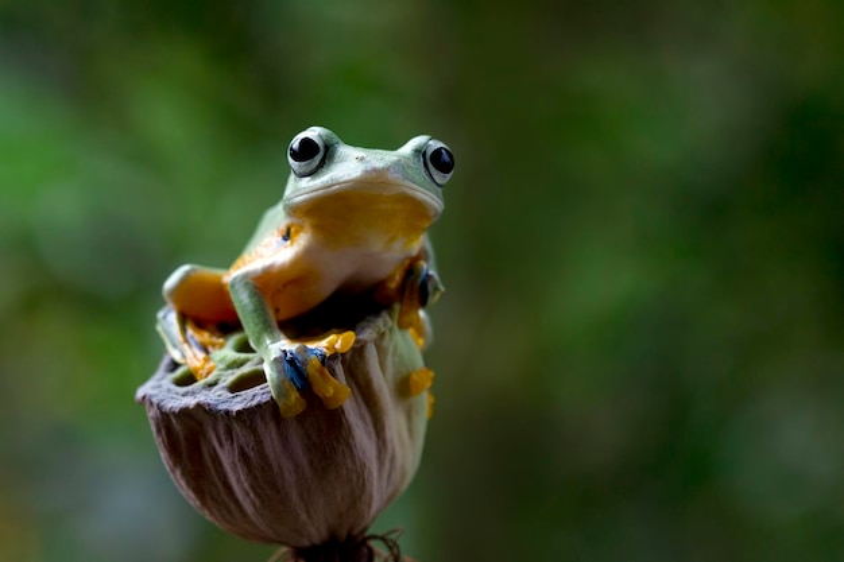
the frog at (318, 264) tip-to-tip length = 2.2 inches
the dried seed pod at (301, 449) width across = 1.7 inches
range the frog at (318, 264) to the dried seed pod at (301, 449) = 1.3 inches
